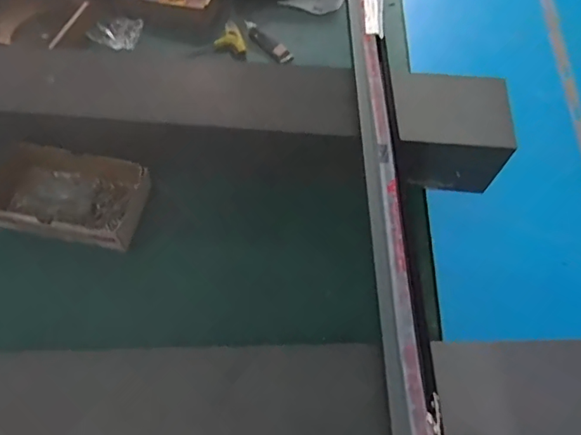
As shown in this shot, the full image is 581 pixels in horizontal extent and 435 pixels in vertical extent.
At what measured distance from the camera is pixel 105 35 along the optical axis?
80.1 cm

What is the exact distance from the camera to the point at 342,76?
62.8 centimetres

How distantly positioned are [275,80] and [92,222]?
1.022ft

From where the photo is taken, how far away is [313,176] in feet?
2.04

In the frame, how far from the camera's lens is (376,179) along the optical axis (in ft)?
1.81

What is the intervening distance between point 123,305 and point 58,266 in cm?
12.5

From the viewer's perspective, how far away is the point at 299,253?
0.67m

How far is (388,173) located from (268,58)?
1.126 ft

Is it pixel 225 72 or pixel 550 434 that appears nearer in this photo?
pixel 550 434

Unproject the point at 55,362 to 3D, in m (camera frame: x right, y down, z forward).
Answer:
(-0.215, 0.132, 0.461)

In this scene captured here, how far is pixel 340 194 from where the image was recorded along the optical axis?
0.61 m

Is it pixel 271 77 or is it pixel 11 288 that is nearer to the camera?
pixel 271 77

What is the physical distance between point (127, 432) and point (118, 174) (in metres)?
0.35

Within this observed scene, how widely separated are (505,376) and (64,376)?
0.42 meters

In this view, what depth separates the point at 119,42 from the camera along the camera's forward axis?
0.80m

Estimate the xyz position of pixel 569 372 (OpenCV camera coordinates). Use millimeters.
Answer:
(266, 147, 503)

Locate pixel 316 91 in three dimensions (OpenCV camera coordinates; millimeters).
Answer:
(34, -163, 653)

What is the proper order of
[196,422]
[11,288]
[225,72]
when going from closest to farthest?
[196,422] < [225,72] < [11,288]

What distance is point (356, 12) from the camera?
0.66 metres

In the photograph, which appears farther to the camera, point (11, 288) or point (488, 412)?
point (11, 288)

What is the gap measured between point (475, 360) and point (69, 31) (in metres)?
0.74

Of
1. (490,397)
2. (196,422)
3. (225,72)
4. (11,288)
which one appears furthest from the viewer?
(11,288)

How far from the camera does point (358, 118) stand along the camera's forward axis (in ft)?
1.96
